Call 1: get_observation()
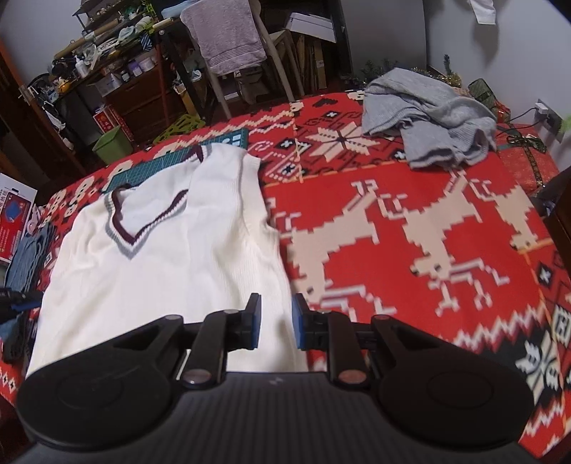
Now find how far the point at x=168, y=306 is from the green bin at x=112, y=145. The distance is about 69.3 inches.
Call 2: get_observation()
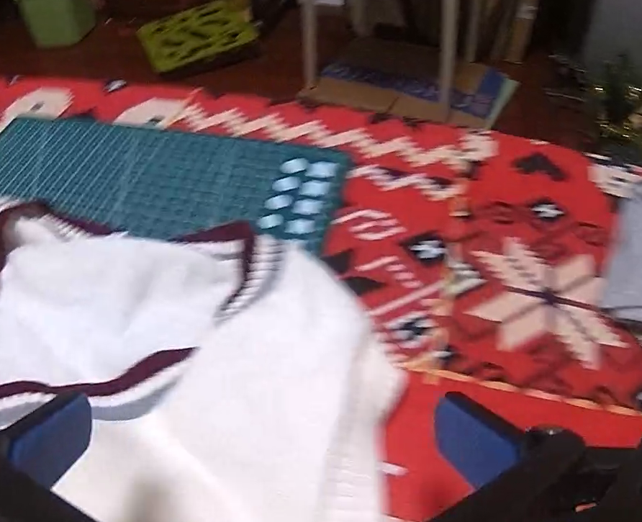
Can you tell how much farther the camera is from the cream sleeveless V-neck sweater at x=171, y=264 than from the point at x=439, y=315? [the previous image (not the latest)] About 3.7 inches further away.
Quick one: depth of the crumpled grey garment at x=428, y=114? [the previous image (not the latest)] Roughly 10.6 inches from the viewpoint.
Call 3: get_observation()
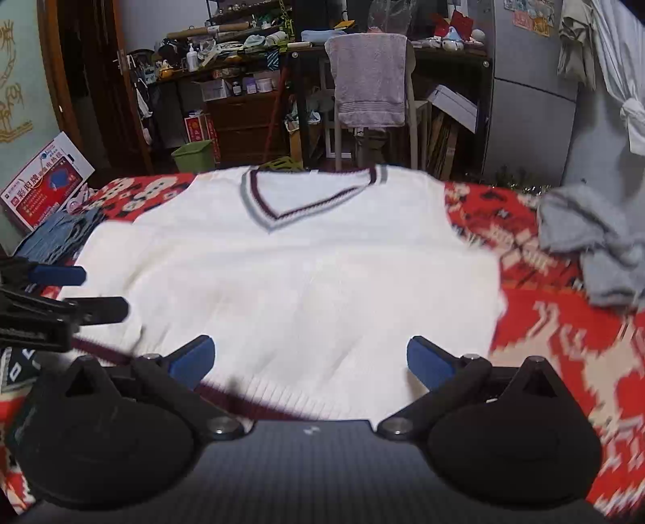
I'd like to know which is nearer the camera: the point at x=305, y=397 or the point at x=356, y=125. The closer one is the point at x=305, y=397.
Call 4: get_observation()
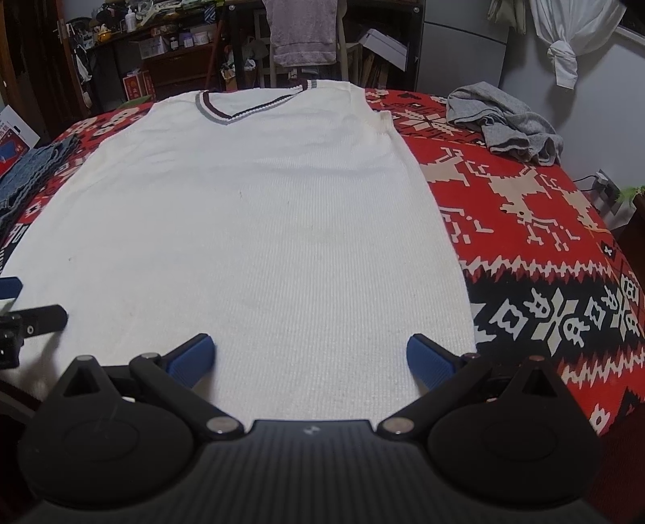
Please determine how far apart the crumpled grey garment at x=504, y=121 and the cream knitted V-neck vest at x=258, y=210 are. Close to 14.8 inches.
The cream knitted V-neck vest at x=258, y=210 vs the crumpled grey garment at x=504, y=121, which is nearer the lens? The closer one is the cream knitted V-neck vest.
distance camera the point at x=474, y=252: It's roughly 8.1 inches from the lens.
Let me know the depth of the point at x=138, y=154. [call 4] The depth is 12.2 inches.
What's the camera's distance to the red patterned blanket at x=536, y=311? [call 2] The red patterned blanket at x=536, y=311 sits about 11.1 inches away.
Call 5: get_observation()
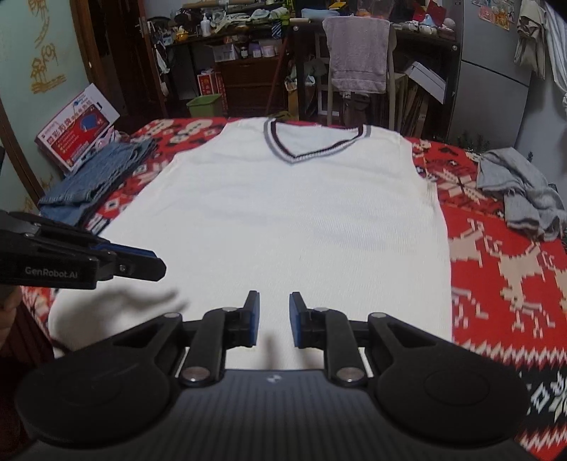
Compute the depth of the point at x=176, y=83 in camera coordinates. Somewhere near 86.8 inches.
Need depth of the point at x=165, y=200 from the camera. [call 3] The camera is 17.6 inches from the point at x=165, y=200.
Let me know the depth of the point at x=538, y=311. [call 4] Approximately 6.6 inches.
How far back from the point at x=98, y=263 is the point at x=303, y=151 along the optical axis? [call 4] Just about 3.6 inches.
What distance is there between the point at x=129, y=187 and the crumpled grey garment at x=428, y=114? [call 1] 18.2 inches or so.
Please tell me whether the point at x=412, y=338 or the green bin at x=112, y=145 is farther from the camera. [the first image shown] That would be the green bin at x=112, y=145.
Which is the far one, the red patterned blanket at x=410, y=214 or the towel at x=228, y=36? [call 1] That's the towel.
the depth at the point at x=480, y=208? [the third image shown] Somewhere near 13.9 inches.
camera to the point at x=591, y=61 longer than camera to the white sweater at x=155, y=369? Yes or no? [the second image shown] yes
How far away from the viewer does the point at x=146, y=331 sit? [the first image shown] It's roughly 3.0 inches from the lens.
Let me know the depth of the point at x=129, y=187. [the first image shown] Depth: 15.4 inches.
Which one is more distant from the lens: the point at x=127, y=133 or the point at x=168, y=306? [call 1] The point at x=127, y=133 is deeper.
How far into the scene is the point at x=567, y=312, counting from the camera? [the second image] Its depth is about 11.1 inches.
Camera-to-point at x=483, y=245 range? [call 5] Depth: 10.0 inches.
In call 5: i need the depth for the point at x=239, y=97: 70.3 inches, roughly.
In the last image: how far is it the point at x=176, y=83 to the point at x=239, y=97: Close to 38.0 inches.
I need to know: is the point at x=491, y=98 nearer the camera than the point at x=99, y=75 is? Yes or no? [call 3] yes
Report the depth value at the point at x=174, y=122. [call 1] That's 61.3 inches.
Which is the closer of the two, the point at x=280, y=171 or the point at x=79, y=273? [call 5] The point at x=79, y=273.
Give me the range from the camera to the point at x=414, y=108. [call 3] Estimated at 39.0 inches.
